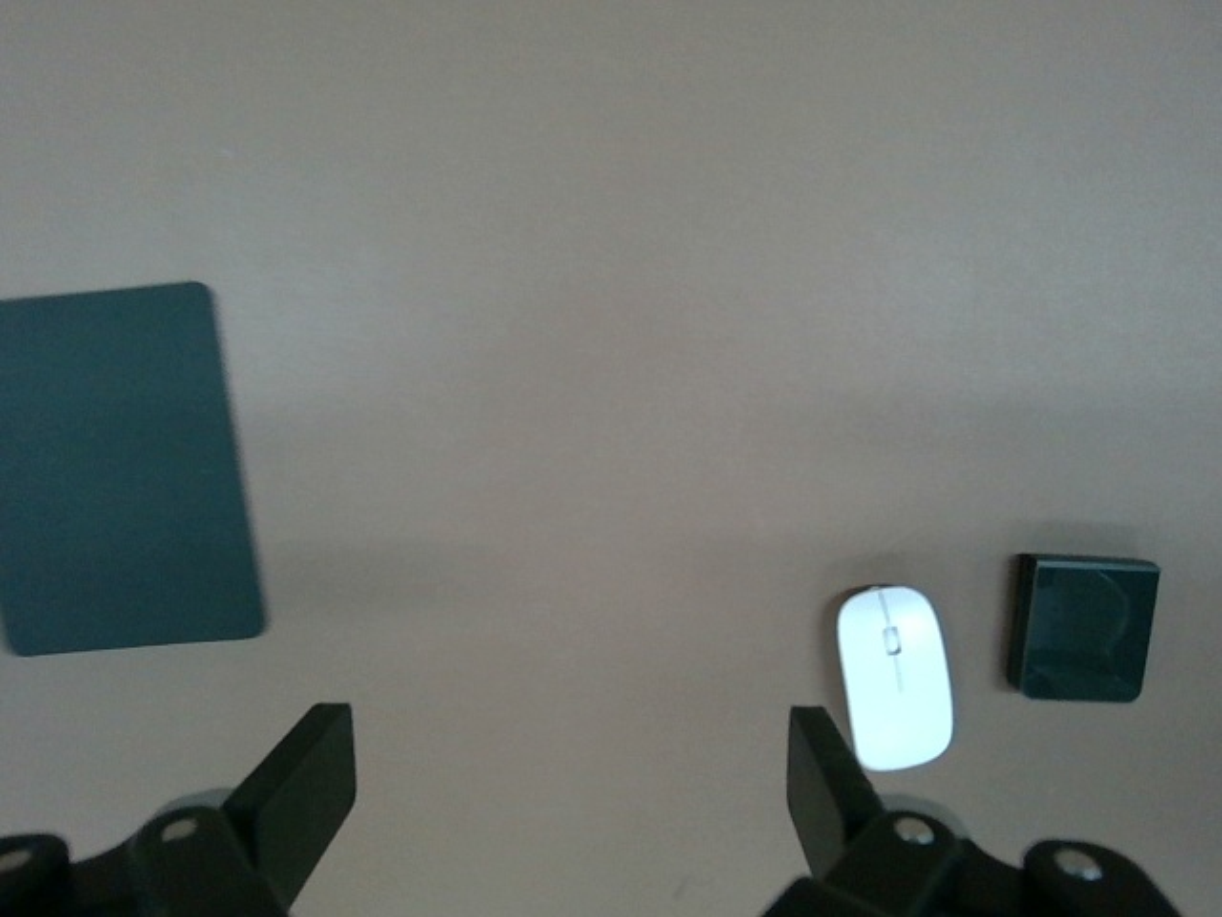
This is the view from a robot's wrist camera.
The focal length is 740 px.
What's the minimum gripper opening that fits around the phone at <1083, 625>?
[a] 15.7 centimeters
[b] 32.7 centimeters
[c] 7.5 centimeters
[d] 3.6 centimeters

c

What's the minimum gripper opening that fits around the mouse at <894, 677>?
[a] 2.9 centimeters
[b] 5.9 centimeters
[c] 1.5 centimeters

b

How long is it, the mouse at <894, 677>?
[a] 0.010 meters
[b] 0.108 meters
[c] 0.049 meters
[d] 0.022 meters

b

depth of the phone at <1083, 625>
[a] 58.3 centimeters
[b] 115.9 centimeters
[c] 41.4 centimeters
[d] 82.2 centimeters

c

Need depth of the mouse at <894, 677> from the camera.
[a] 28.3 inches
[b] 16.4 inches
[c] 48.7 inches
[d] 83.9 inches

b

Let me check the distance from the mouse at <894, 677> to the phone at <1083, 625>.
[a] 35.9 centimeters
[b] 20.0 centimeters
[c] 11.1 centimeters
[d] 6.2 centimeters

c

